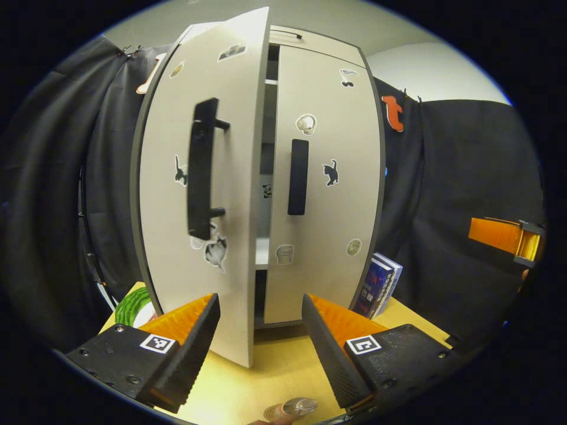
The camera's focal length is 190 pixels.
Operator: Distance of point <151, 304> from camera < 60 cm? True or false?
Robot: true
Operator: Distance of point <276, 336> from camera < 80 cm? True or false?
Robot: true
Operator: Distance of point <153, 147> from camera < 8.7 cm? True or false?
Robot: false
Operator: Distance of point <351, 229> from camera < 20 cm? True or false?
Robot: false
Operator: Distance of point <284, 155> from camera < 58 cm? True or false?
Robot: true
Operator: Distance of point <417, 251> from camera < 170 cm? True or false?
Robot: true
